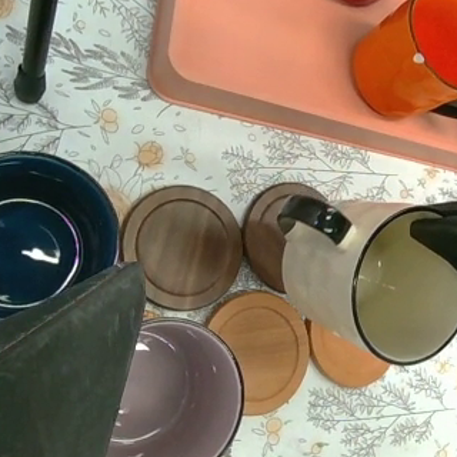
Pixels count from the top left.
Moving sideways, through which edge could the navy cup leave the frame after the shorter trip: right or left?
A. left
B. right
A
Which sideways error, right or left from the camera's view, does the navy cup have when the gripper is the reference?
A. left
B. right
A
